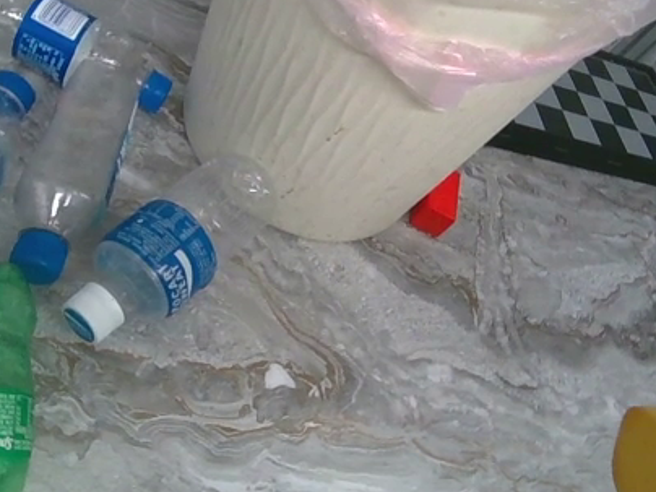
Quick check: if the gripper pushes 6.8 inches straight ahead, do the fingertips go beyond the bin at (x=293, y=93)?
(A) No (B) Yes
A
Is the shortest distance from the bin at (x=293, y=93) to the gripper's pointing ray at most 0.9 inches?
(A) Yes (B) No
B
